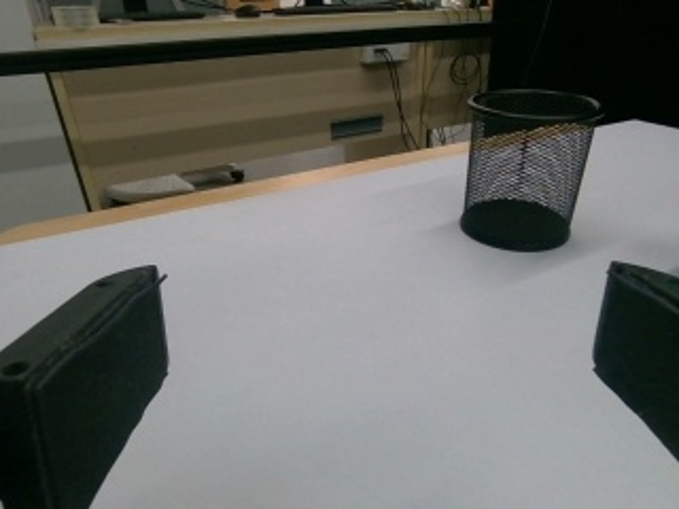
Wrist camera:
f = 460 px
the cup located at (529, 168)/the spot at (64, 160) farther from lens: spot at (64, 160)
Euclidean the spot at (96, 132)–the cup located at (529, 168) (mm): 1281
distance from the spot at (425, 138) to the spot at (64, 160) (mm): 1221
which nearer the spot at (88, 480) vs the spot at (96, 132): spot at (88, 480)
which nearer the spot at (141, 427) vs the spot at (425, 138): spot at (141, 427)
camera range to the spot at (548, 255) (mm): 332
